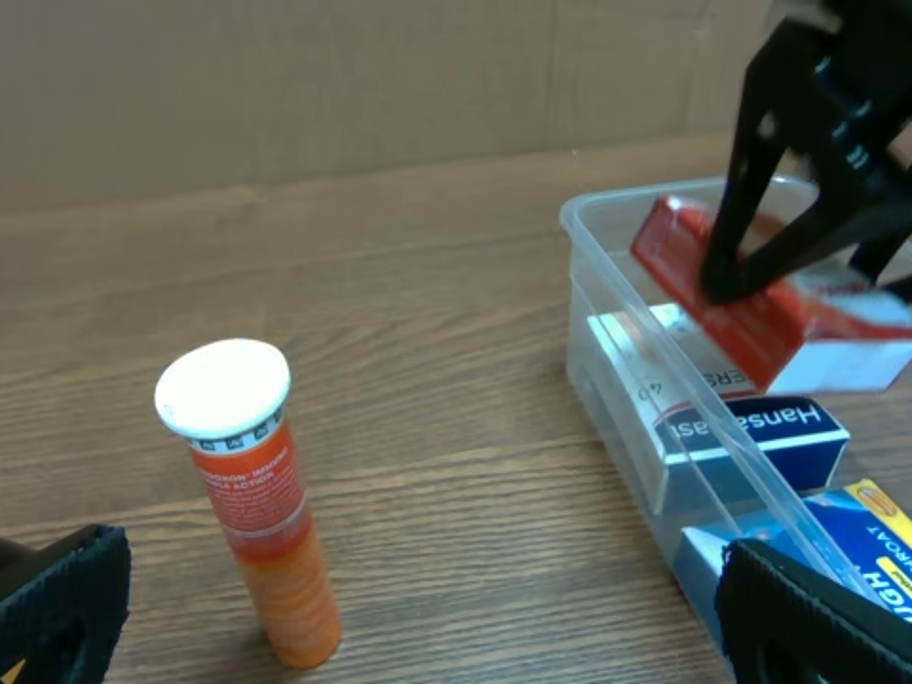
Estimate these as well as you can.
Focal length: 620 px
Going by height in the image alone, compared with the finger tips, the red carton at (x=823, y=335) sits higher.
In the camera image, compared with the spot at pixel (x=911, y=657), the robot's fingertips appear higher.
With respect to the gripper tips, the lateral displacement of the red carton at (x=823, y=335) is 5.1 in to the right.
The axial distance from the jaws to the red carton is 4.2 in.
